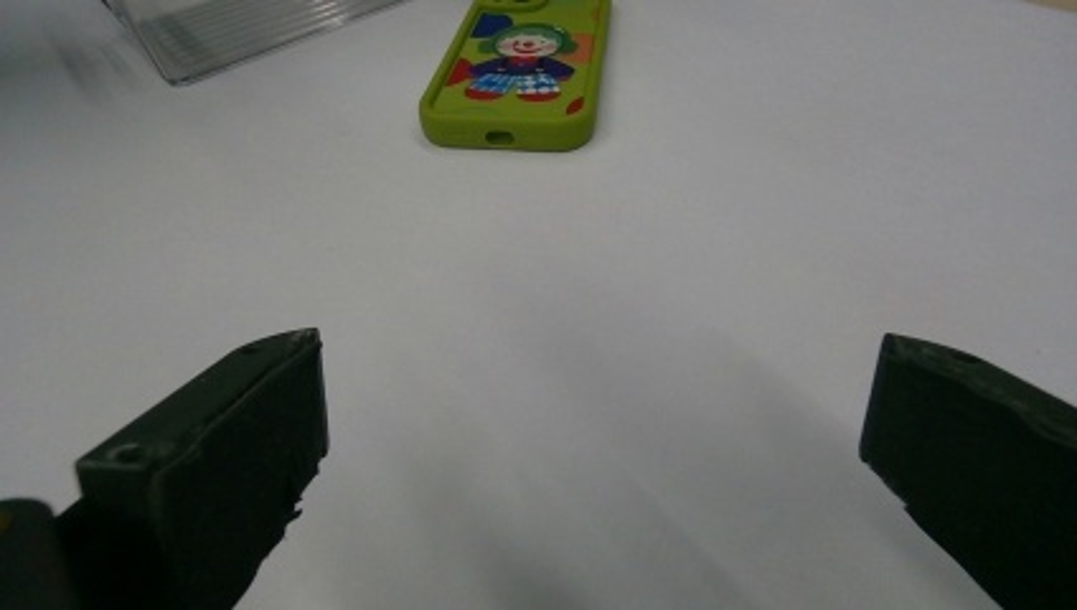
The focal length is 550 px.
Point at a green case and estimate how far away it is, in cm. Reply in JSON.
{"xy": [509, 97], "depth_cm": 24.0}
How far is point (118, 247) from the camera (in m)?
0.210
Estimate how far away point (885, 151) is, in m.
0.219
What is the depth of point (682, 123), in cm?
23.9
